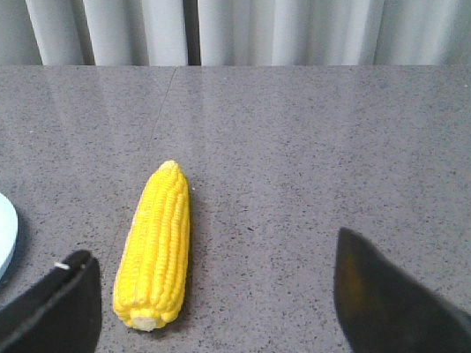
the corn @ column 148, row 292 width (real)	0.05 metres
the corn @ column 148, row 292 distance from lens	0.30 metres
